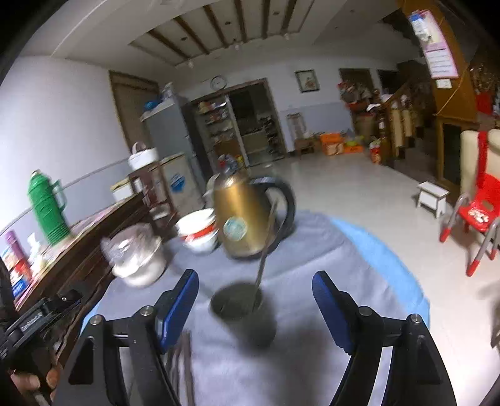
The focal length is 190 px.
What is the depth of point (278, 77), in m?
3.50
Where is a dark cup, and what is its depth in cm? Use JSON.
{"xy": [252, 324], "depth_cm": 22.9}
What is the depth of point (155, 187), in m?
1.51
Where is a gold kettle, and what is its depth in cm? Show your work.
Location: (242, 205)
Opposite edges: (229, 254), (264, 177)
Apparent span = √((264 - 229)² + (254 - 177)²) = 85 px
True span ≈ 20.9 cm
Distance from the camera = focal length · true span / apparent span = 190 · 20.9 / 85 = 46.7 cm
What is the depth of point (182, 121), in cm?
239.5
